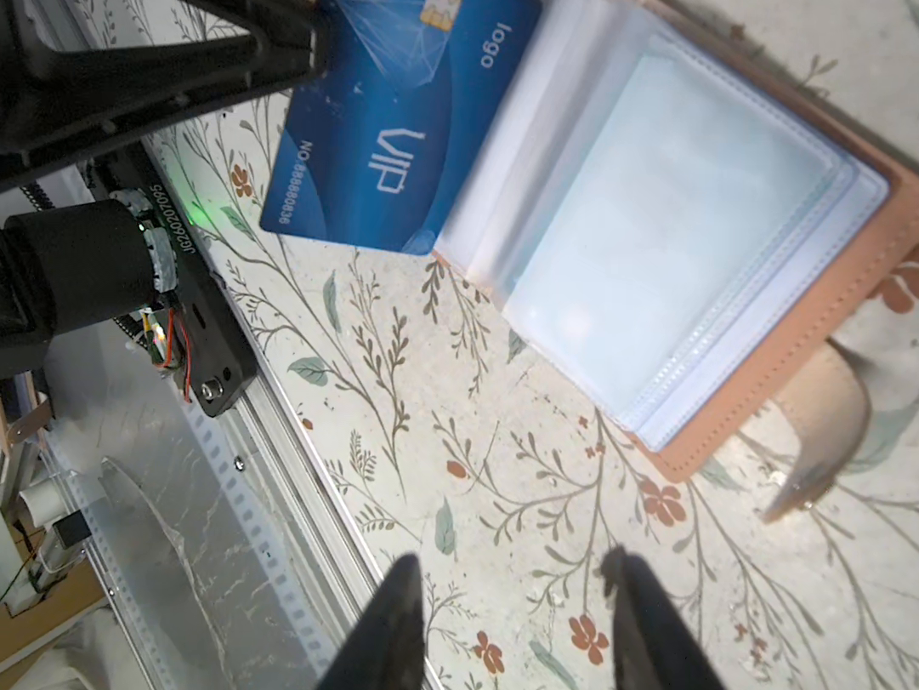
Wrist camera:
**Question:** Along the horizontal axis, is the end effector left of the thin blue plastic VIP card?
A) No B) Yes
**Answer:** A)

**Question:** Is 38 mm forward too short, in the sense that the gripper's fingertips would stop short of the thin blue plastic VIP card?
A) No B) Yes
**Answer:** B)

